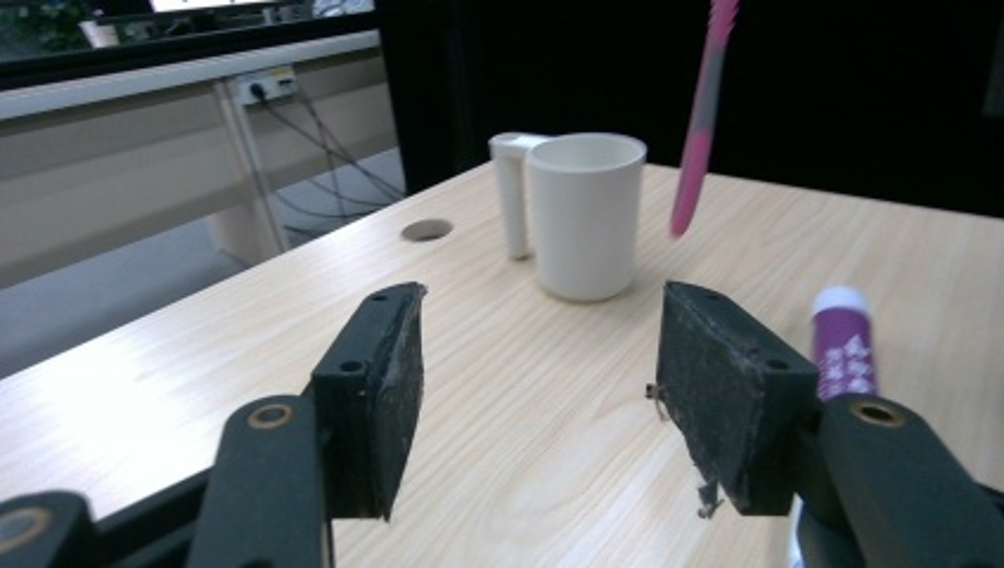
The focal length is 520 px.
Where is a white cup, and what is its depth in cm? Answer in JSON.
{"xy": [567, 226], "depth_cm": 32.5}
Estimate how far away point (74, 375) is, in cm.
33.9
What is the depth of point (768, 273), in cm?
37.1
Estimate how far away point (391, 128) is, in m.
1.814
